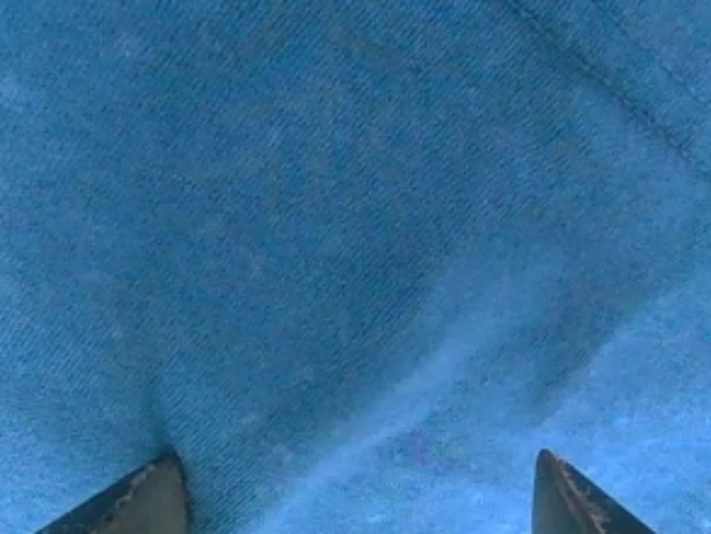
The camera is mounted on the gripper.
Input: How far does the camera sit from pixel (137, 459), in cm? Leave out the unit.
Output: 14.2
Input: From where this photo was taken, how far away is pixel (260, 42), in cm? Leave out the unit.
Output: 11.6
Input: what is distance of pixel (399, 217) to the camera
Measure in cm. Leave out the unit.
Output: 12.9
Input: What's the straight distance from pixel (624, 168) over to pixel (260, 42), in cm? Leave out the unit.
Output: 5.3
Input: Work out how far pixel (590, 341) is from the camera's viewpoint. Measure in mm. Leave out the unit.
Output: 148
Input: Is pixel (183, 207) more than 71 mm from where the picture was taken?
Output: Yep
